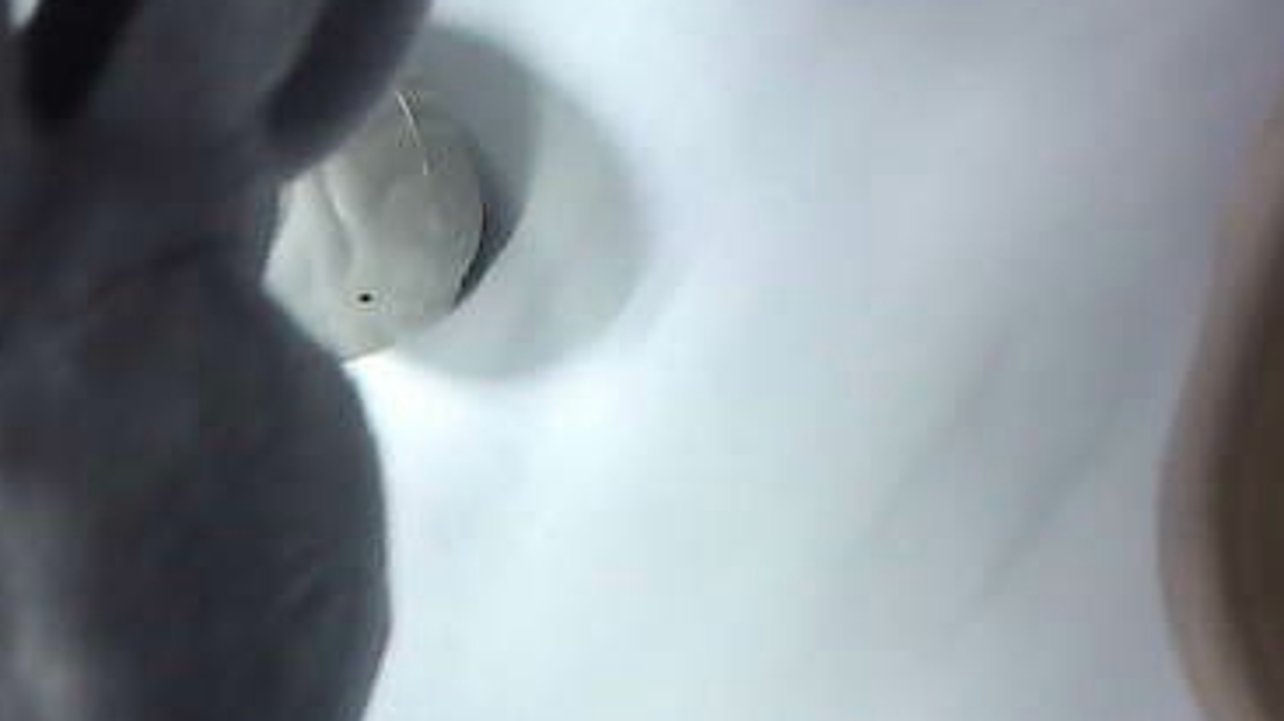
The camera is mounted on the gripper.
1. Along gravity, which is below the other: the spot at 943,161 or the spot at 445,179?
The spot at 943,161 is lower.
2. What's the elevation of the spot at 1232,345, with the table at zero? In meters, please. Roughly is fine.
Its height is 0.07 meters.
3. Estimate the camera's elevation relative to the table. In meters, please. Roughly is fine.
The camera is at 0.23 meters.
